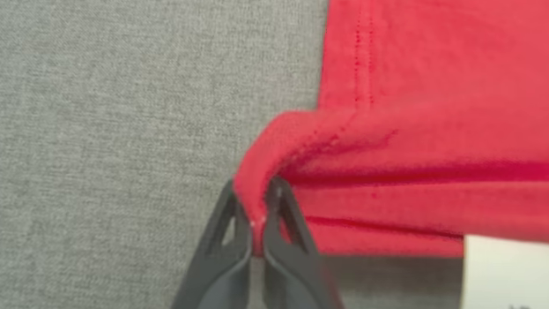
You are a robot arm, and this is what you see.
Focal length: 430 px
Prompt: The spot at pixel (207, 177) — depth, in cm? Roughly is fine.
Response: Close to 13cm.

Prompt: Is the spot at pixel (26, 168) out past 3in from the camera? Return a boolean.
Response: true

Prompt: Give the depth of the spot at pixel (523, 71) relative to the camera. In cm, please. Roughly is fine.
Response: Estimated at 16cm.

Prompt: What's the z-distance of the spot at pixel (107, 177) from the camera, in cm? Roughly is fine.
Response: About 13cm.

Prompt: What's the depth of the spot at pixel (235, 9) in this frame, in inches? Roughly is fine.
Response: Its depth is about 7in.

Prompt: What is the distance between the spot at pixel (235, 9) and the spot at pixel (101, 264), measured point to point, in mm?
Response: Around 110mm.

